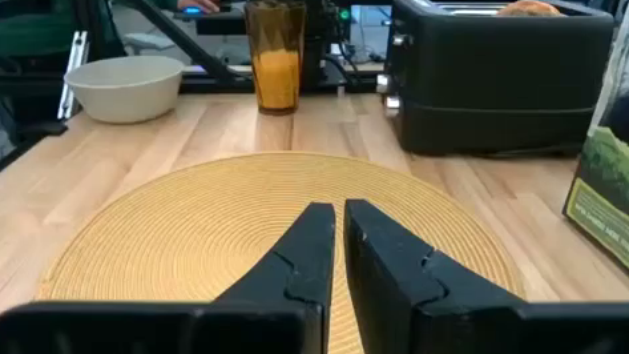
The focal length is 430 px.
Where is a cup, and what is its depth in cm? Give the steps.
Pixel: (273, 16)
Edge pixels: (251, 58), (301, 58)
Size in pixels = 301 − 251 = 50 px
Actual size ≈ 7.1 cm
Distance from the camera = focal length × actual size ÷ size in pixels = 430 × 7.1 ÷ 50 = 61.1 cm
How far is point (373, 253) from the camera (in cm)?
8.3
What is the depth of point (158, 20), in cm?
69.9
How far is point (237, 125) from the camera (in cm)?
61.6
